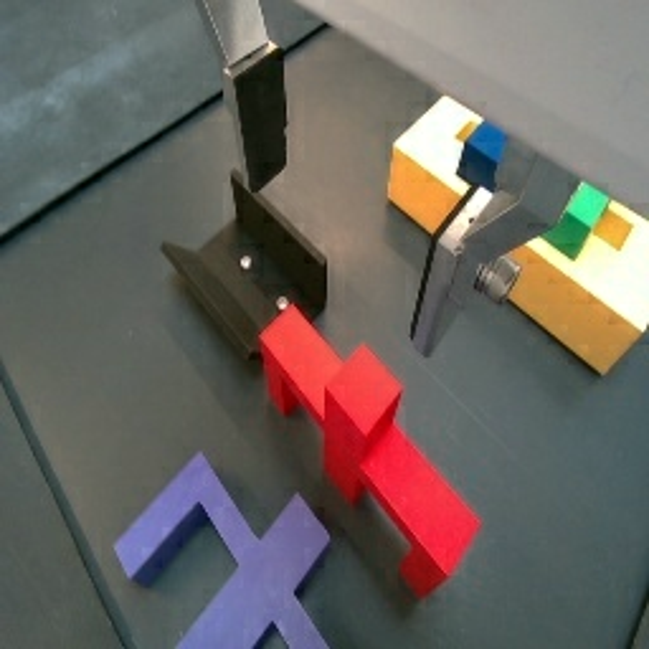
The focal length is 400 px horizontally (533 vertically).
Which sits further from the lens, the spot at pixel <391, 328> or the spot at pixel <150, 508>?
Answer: The spot at pixel <391, 328>
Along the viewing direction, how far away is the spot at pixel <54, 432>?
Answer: 12.2 in
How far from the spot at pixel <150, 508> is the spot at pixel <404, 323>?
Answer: 9.0 in
